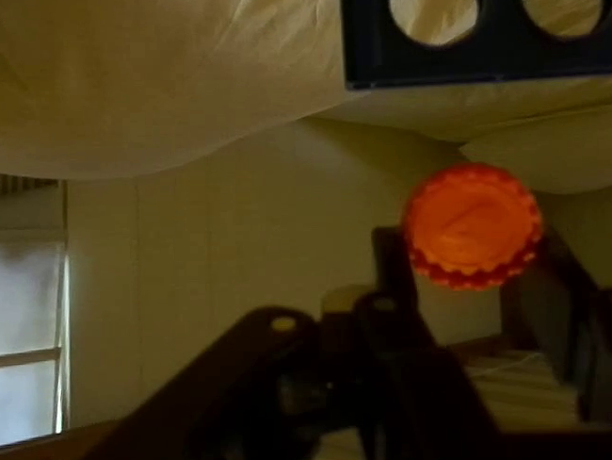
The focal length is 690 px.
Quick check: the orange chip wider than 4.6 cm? no
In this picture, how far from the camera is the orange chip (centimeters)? 16.1 cm
